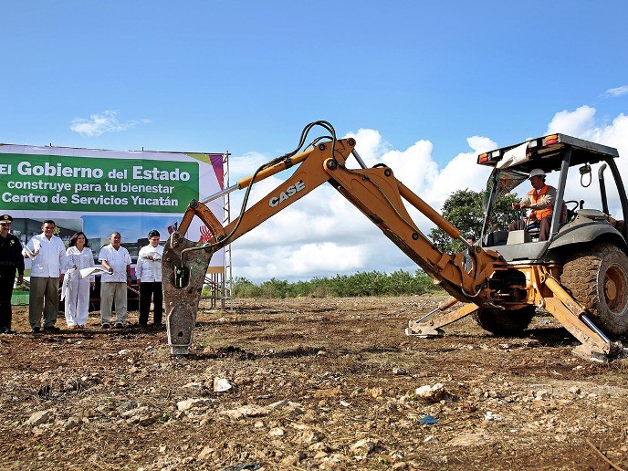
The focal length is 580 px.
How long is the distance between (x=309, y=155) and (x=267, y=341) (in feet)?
8.10

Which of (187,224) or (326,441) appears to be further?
(187,224)

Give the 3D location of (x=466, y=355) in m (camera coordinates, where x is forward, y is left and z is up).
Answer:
(6.00, -1.60, -1.25)

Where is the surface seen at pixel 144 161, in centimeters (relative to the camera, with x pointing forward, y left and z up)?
(1474, 426, 187)

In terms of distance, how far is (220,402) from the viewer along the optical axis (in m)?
3.94

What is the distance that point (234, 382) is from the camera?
446 cm

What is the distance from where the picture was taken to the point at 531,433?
3163mm

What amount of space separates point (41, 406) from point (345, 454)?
2.24 meters

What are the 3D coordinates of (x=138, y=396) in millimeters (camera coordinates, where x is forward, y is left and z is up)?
(4129, 1237, -1136)

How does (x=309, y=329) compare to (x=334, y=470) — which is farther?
(x=309, y=329)

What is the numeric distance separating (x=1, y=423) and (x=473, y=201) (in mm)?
18983

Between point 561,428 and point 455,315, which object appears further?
point 455,315

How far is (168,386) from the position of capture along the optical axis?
4.43 m

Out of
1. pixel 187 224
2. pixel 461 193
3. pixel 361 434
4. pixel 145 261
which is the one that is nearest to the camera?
pixel 361 434

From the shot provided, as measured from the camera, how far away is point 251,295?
22.7 metres

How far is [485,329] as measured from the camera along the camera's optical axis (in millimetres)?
7899

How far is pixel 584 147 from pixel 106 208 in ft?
37.3

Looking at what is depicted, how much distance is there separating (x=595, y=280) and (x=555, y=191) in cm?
126

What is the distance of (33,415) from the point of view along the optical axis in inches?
144

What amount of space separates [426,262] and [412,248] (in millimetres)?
250

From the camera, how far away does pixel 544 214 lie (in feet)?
22.8

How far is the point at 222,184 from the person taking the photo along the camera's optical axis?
15.0 meters

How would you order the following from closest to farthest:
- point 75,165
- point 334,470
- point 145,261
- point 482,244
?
1. point 334,470
2. point 482,244
3. point 145,261
4. point 75,165
